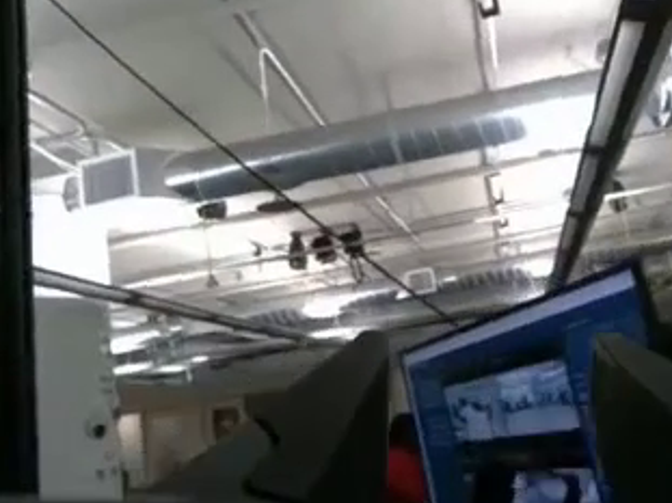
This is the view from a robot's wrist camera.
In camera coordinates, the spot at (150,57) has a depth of 3.4m.
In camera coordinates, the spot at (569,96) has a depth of 3.4m.
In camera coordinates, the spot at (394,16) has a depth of 3.3m.
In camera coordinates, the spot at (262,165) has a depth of 3.8m.
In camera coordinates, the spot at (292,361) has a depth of 5.9m.
